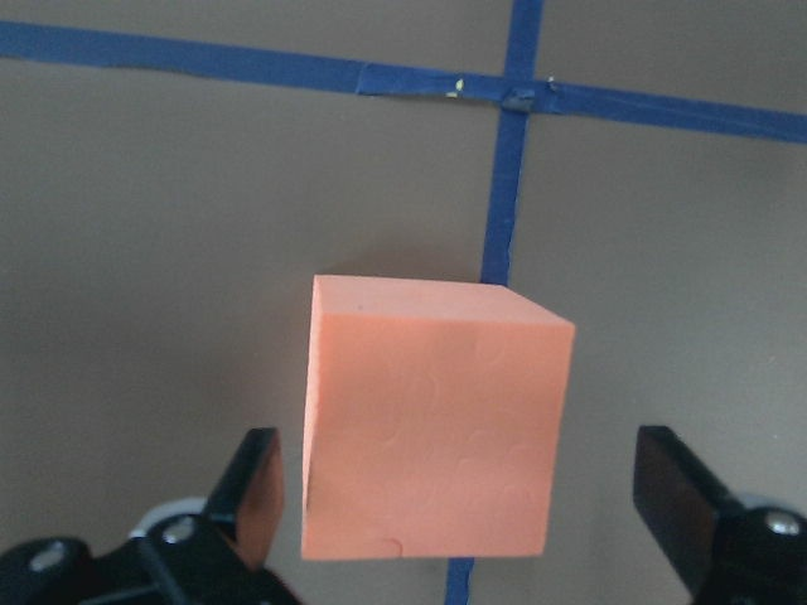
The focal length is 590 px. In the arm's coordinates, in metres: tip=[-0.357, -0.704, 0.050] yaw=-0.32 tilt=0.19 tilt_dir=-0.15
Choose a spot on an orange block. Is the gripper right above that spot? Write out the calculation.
Orange block: at (438, 378)
Spot straight below the gripper: (456, 443)
Error right in the picture ≈ -0.009 m
Error up in the picture ≈ 0.023 m
Picture right, in the arm's axes = (cos(yaw), sin(yaw)) = (cos(-0.32), sin(-0.32)) = (0.949, -0.315)
Picture up, in the arm's axes = (-sin(yaw), cos(yaw)) = (0.315, 0.949)
Move = error right · picture right + error up · picture up = -0.009 · (0.949, -0.315) + 0.023 · (0.315, 0.949) = (-0.001, 0.025) m
New position = tip + move = (-0.357, -0.704) + (-0.001, 0.025) = (-0.358, -0.679) m
Distance to move = √((-0.001)² + 0.025²) = 0.025 m
Lined up (within 0.02 m)? 0.025 ≥ 0.02, so no
